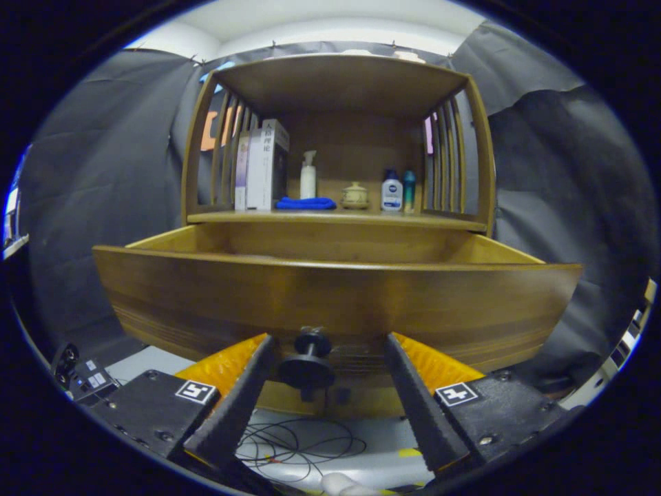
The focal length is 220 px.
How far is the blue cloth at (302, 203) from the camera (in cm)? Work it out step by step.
Real size ~ 13.6 cm
Opposite edges: (278, 203), (334, 203)
Apparent size = 334 - 278 = 56 px
Distance = focal length * real size / apparent size = 220 * 13.6 / 56 = 53.4 cm
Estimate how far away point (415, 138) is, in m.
0.591
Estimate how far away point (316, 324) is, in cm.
14.3
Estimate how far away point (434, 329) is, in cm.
14.2
